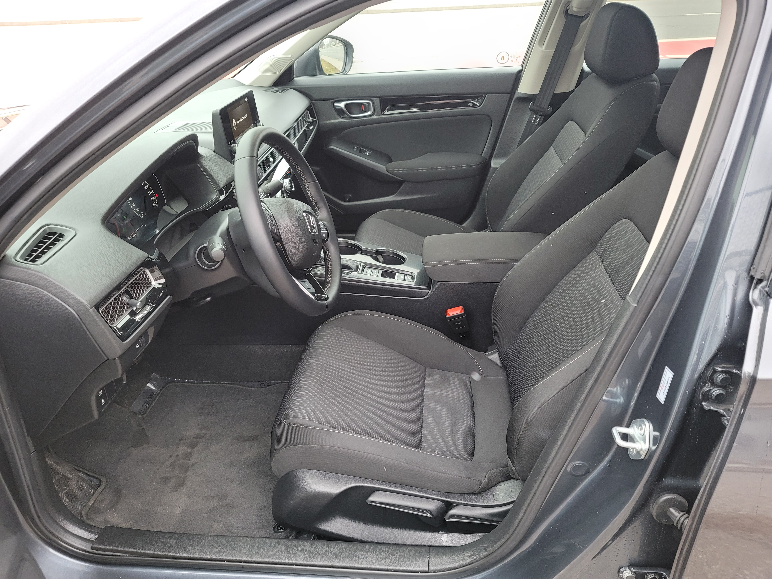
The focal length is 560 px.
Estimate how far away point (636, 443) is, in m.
0.694
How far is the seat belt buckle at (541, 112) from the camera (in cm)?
189.1
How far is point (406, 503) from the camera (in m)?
0.961
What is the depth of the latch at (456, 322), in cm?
141.4
